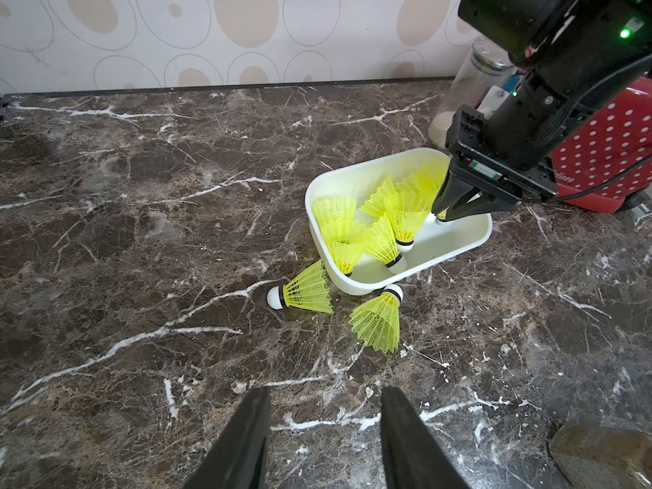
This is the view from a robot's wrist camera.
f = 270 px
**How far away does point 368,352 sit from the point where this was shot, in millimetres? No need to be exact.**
344 millimetres

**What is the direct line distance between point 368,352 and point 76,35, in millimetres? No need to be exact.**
619 millimetres

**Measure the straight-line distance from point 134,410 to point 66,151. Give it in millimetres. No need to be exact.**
365 millimetres

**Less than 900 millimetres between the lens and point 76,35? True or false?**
True

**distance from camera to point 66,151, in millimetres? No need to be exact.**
403 millimetres

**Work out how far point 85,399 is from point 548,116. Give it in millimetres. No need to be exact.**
488 millimetres

